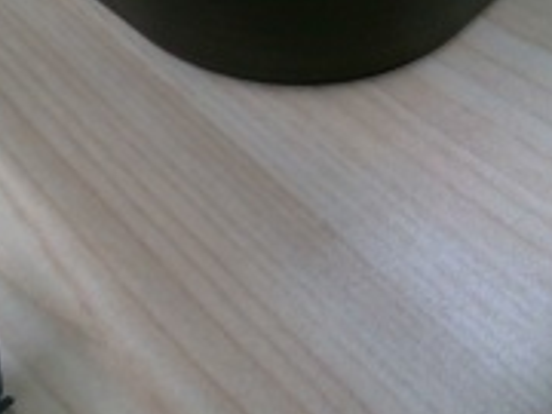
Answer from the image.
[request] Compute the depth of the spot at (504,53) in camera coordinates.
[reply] It's roughly 12.5 centimeters from the lens.
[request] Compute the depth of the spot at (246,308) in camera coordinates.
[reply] It's roughly 10.1 centimeters from the lens.
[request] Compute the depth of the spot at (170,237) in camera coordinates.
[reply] It's roughly 10.6 centimeters from the lens.
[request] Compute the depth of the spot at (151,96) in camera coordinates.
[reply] It's roughly 11.9 centimeters from the lens.
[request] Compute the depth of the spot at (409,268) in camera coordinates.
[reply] It's roughly 10.5 centimeters from the lens.
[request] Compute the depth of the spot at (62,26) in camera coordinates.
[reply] It's roughly 12.6 centimeters from the lens.
